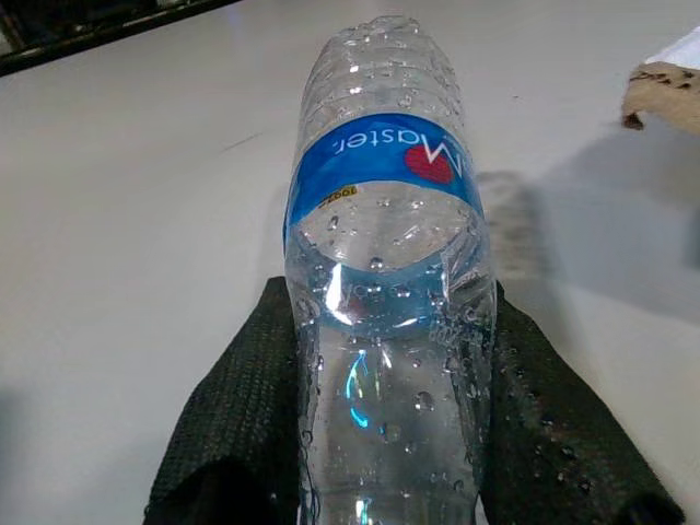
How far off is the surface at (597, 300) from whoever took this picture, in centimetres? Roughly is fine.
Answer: It's roughly 13 cm from the lens.
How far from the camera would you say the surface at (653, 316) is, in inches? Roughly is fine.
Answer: It's roughly 5 in from the lens.
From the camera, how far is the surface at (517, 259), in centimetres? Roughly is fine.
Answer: Somewhere near 15 cm.
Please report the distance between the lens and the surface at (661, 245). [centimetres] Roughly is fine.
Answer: Somewhere near 14 cm.
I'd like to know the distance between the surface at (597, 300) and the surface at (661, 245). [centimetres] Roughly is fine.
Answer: 3 cm or so.
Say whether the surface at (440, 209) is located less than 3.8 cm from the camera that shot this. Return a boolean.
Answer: False
